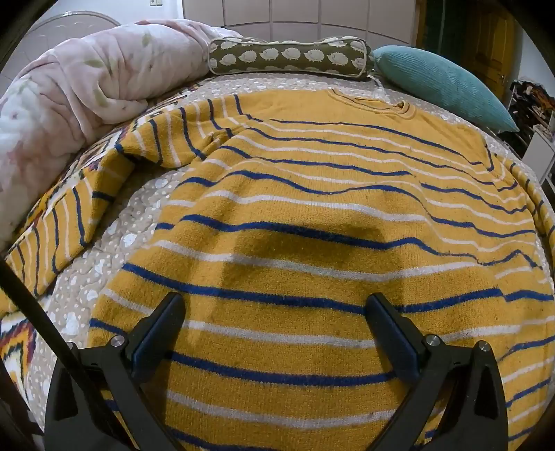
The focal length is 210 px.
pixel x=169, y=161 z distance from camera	170 mm
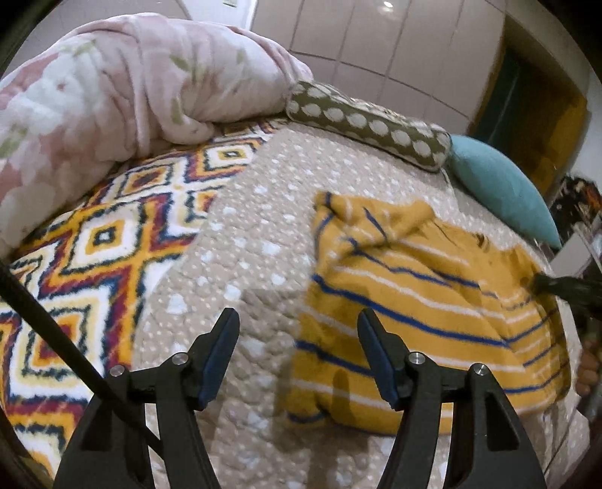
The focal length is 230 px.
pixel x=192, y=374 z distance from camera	66 mm
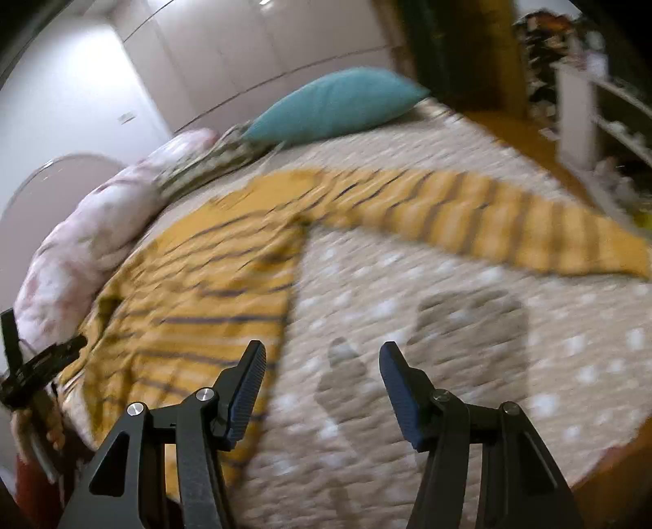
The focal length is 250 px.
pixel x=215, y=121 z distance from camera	1781 mm
